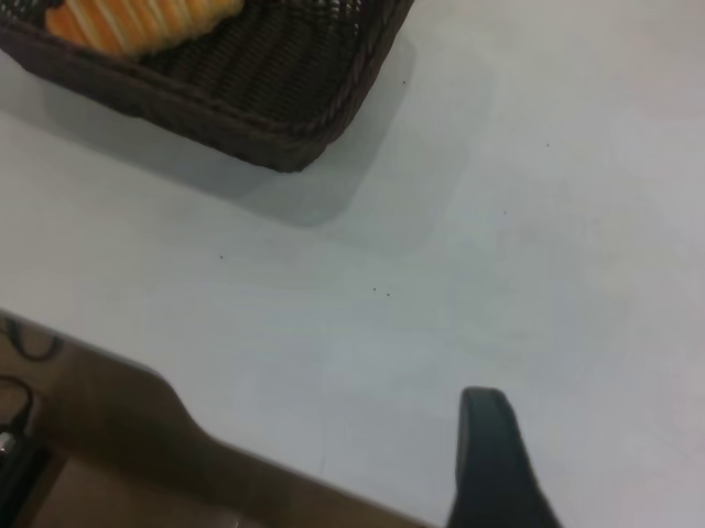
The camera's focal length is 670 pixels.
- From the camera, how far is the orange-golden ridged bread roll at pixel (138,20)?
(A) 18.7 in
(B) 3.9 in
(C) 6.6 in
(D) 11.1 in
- (A)
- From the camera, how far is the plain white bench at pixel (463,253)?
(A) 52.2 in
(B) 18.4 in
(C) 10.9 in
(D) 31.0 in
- (B)
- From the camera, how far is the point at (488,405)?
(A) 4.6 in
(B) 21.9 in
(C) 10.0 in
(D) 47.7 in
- (A)
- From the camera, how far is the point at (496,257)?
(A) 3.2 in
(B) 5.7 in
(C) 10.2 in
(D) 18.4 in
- (D)
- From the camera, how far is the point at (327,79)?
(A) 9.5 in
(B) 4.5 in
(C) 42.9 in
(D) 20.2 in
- (D)
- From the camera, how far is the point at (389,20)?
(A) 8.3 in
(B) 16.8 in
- (B)
